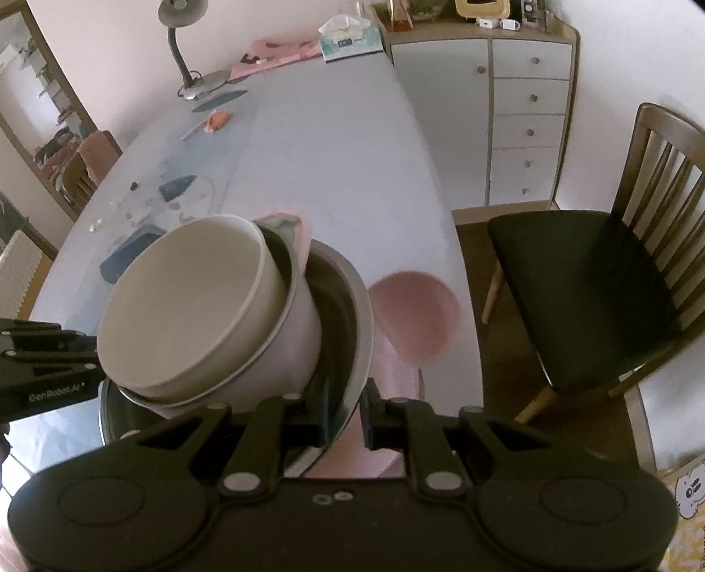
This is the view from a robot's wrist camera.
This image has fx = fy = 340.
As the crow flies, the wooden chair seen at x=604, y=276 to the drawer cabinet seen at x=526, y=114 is 24.9 in.
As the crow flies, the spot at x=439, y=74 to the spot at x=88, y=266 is 39.3 in.
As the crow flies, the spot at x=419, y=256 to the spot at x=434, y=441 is 11.2 in.
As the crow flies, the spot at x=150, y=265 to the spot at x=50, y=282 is 24.6 in.
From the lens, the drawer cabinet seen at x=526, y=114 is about 36.5 in away.
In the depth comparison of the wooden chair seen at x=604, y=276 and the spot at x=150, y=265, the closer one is the spot at x=150, y=265.
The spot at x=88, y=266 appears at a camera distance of 19.4 in.
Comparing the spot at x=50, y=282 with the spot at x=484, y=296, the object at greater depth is the spot at x=484, y=296.
